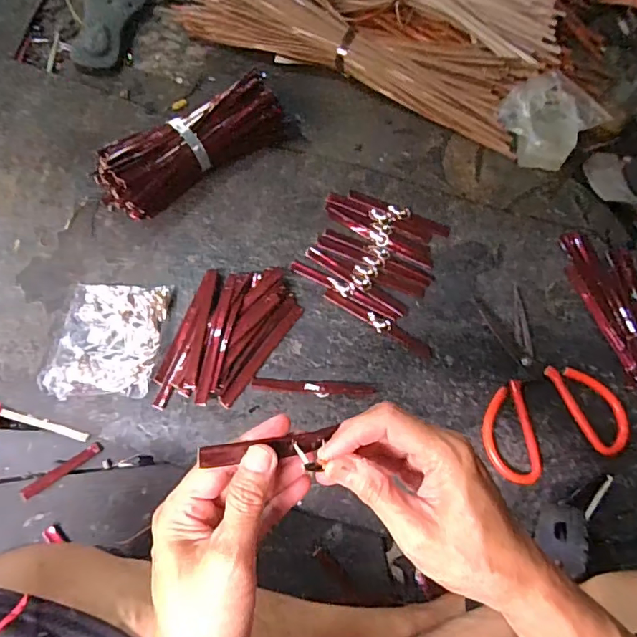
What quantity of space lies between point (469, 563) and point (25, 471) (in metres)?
0.476

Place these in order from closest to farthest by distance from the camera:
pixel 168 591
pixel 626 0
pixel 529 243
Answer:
pixel 168 591
pixel 529 243
pixel 626 0

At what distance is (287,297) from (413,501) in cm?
34.6

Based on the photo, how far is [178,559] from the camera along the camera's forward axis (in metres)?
0.264

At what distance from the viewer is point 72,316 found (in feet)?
1.889

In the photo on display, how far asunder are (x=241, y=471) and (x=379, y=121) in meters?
0.606

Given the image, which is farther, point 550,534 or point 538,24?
point 538,24

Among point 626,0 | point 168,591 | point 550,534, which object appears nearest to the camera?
point 168,591

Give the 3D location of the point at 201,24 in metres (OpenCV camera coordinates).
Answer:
(-0.181, -0.457, 0.769)

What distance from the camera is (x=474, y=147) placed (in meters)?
0.720

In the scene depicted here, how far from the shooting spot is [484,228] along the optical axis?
2.108 feet

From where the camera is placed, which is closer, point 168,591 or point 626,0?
point 168,591

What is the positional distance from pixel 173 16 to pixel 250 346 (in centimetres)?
58.3

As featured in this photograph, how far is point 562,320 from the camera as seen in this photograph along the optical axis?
59.6 cm

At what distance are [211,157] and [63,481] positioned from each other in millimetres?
427

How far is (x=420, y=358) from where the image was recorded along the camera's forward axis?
588 mm

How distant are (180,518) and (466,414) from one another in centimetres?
37.5

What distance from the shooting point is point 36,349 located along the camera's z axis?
566mm

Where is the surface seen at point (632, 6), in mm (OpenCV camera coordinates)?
(513, -510, 829)

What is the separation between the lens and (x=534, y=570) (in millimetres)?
274

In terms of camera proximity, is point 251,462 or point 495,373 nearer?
point 251,462

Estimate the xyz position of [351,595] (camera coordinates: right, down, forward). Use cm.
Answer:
(3.4, 28.4, 50.7)

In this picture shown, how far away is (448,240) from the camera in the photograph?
638mm
